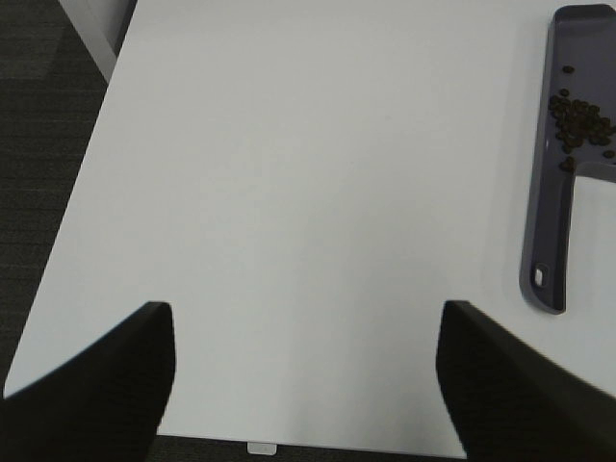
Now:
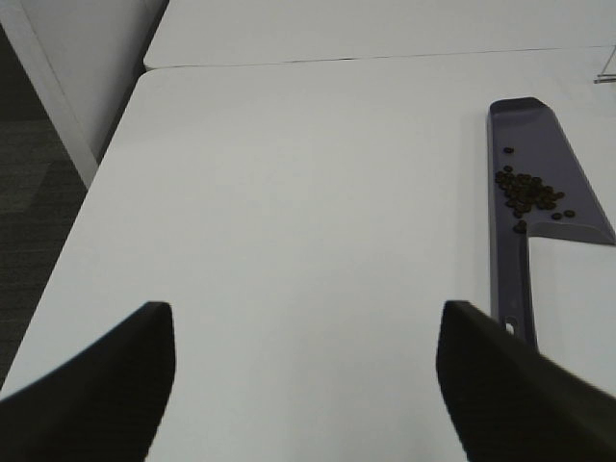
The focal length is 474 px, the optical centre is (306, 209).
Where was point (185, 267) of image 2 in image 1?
[210, 184]
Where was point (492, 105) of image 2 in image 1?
[558, 11]
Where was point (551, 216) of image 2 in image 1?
[603, 153]
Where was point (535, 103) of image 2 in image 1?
[607, 11]
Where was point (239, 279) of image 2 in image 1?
[264, 201]
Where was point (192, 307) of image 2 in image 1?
[217, 227]
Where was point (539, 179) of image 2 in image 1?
[596, 108]
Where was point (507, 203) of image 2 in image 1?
[557, 135]
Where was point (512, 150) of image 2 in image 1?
[572, 70]
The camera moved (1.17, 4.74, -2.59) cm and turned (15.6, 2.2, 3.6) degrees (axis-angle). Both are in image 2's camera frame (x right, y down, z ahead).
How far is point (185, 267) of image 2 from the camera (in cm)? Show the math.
In image 1: (210, 184)
Lens distortion: small
Corrected for the turn = (210, 184) rotated by (-15.6, -2.2, -3.6) degrees = (191, 322)
Shift in y = 322 - 267 = 55 px
Pixels from centre = 322 - 209 = 113 px
Depth = (focal length * move down - pixels from centre * move ahead) / shift = (474 * 4.74 - 113 * (-2.59)) / 55 = (2246.76 - (-292.67)) / 55 = 2539.43 / 55 = 46.2 cm
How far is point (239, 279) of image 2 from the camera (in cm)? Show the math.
In image 1: (264, 201)
Lens distortion: small
Corrected for the turn = (264, 201) rotated by (-15.6, -2.2, -3.6) degrees = (247, 336)
Shift in y = 336 - 279 = 57 px
Pixels from centre = 336 - 209 = 127 px
Depth = (focal length * move down - pixels from centre * move ahead) / shift = (474 * 4.74 - 127 * (-2.59)) / 57 = (2246.76 - (-328.93)) / 57 = 2575.69 / 57 = 45.2 cm
